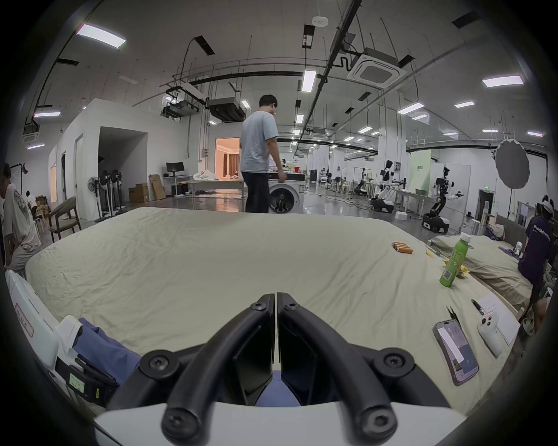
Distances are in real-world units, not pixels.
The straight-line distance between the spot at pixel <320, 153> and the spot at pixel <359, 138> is 2.4 m.
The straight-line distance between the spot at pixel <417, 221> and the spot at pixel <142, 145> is 8.5 m.
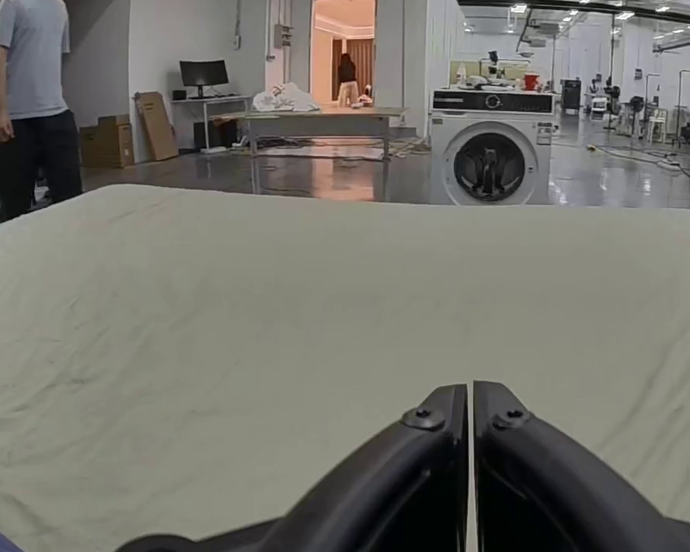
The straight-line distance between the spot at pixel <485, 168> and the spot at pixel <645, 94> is 6.4 m.
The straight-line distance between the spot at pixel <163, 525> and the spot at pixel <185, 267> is 0.5 m.
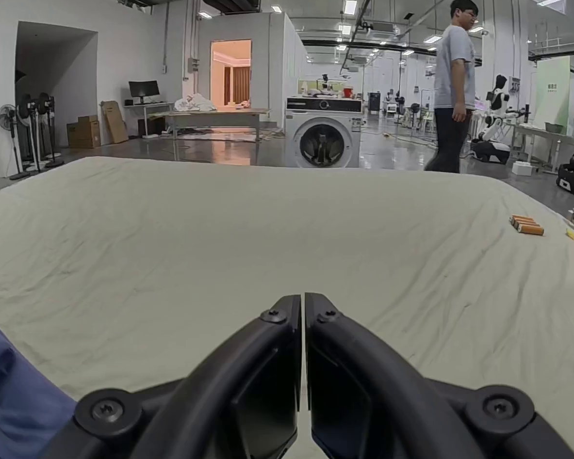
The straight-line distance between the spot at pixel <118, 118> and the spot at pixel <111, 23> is 2.1 m.
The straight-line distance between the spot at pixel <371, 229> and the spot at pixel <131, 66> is 6.6 m.
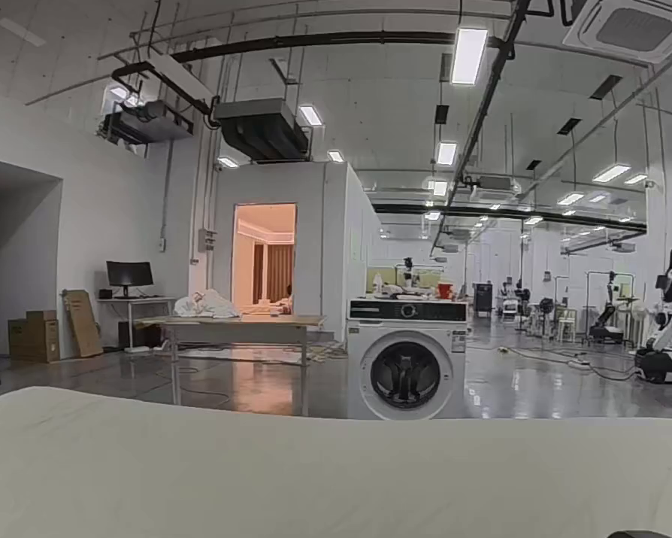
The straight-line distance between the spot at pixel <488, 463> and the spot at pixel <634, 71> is 8.4 m.
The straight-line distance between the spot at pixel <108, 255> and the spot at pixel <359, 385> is 5.3 m.
